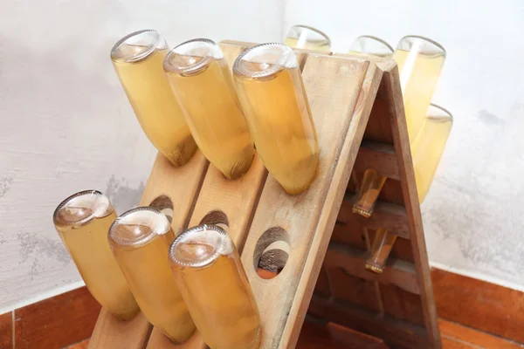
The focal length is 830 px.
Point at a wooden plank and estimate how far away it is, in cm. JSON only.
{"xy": [411, 197], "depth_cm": 134.3}
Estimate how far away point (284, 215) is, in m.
1.19
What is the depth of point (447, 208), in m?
1.76
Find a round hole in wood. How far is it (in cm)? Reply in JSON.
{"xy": [272, 252], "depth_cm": 129.4}
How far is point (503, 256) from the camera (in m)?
1.70
